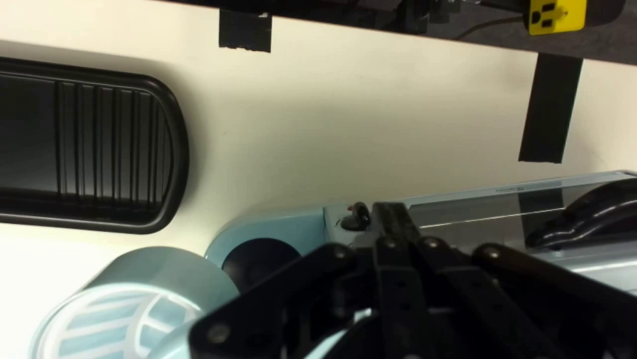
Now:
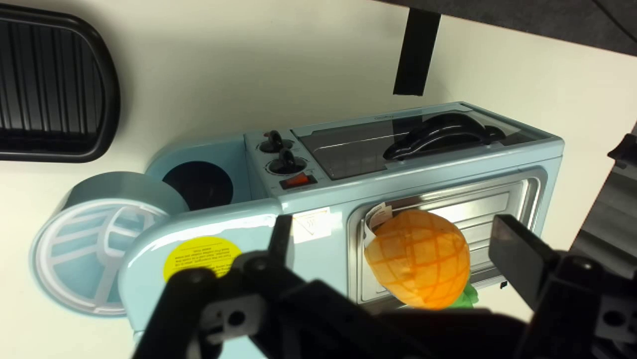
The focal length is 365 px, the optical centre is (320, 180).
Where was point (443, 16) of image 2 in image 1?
[586, 61]
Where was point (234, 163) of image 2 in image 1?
[309, 242]
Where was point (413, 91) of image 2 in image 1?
[547, 157]
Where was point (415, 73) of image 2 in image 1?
[548, 134]
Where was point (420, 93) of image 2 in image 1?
[557, 160]
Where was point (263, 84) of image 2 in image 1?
[349, 149]
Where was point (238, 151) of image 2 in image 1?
[315, 227]
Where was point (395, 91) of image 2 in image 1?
[521, 158]
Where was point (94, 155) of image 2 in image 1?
[157, 226]
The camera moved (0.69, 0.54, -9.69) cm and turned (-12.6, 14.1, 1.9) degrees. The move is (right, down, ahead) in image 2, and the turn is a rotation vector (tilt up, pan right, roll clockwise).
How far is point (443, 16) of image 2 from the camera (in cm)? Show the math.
Match in image 1: (586, 61)
Lens distortion: small
With the camera's turn undone = (586, 61) rotated by (12.6, -14.1, -1.9) degrees = (480, -20)
Shift in x = 480 - 443 = 37 px
Pixels from centre = 480 - 320 = 160 px
Depth = (focal length · move right - pixels from centre · move ahead) / shift = (365 · 0.69 - 160 · (-9.69)) / 37 = (251.85 - (-1550.4)) / 37 = 1802.25 / 37 = 48.7 cm
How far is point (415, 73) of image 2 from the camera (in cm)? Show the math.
Match in image 1: (548, 134)
Lens distortion: small
With the camera's turn undone = (548, 134) rotated by (12.6, -14.1, -1.9) degrees = (443, 53)
Shift in x = 443 - 415 = 28 px
Pixels from centre = 443 - 320 = 123 px
Depth = (focal length · move right - pixels from centre · move ahead) / shift = (365 · 0.69 - 123 · (-9.69)) / 28 = (251.85 - (-1191.87)) / 28 = 1443.72 / 28 = 51.6 cm
